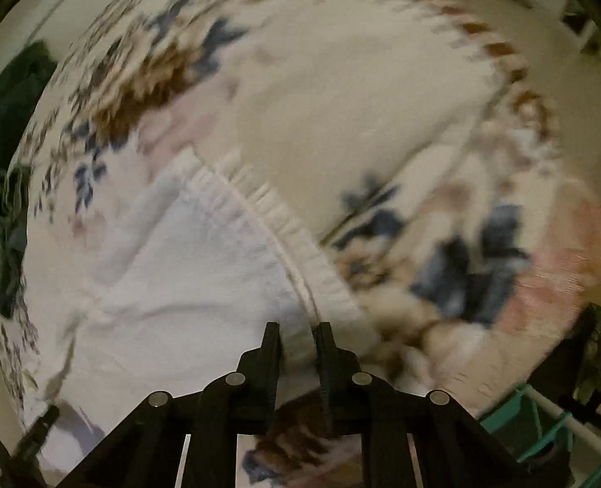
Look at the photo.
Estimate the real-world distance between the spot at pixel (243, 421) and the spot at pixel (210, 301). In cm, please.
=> Roughly 9.5 cm in a straight line.
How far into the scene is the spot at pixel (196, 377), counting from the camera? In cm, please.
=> I'd say 15.1 cm.
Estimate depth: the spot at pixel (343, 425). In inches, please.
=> It's roughly 2.5 in from the lens.
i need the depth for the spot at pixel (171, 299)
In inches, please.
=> Estimated at 6.1 in.
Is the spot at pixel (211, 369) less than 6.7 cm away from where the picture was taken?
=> nope
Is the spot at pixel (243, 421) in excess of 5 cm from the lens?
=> yep
